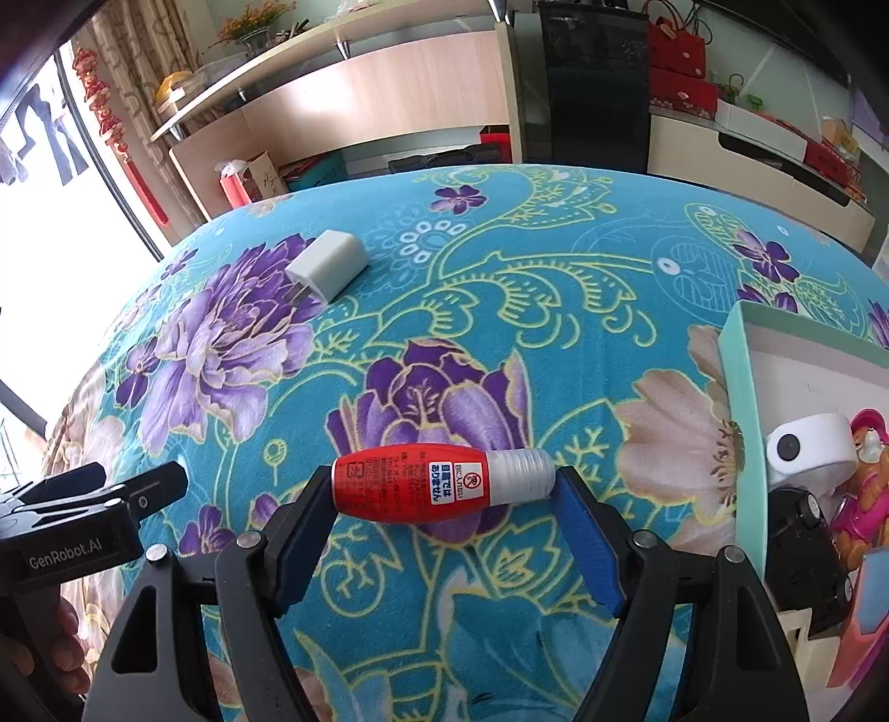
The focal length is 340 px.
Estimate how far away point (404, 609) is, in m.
0.102
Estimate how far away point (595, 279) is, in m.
0.168
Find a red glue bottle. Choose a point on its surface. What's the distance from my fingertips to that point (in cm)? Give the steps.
Where the fingertips would meet: pixel (445, 475), depth ≈ 12.9 cm
Red glue bottle: pixel (403, 482), depth ≈ 10.4 cm
Forward = object depth - fingertip depth = 10.4 - 12.9 = -2.5 cm
Right of the fingertips ≈ -1.4 cm
Down from the fingertips ≈ -0.5 cm
Distance = √(forward² + right² + down²) = √((-2.5)² + (-1.4)² + (-0.5)²) = 2.9 cm
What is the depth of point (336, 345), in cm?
17.8
